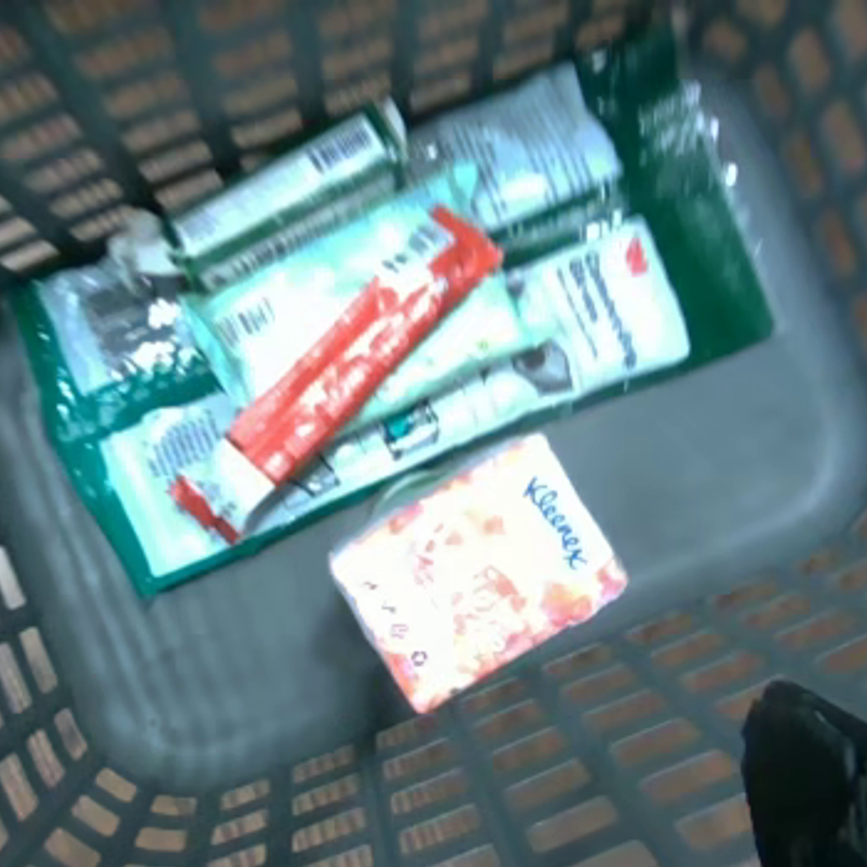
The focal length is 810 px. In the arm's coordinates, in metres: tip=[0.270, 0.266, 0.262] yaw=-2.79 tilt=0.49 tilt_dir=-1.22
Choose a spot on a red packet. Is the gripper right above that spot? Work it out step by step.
Red packet: pixel (447, 261)
Where the gripper would land: (332, 580)
Gap right in the picture ≈ 0.040 m
Gap up in the picture ≈ 0.110 m
Picture right, in the arm's axes = (cos(yaw), sin(yaw)) = (cos(-2.79), sin(-2.79)) = (-0.939, -0.344)
Picture up, in the arm's axes = (-sin(yaw), cos(yaw)) = (0.344, -0.939)
Move = gap right × picture right + gap up × picture up = 0.040 × (-0.939, -0.344) + 0.110 × (0.344, -0.939) = (0.000, -0.117) m
Goal = tip + move = (0.270, 0.266) + (0.000, -0.117) = (0.270, 0.149) m
Length of the move = √(0.000² + (-0.117)²) = 0.117 m
Lined up (within 0.02 m)? 0.117 ≥ 0.02, so no
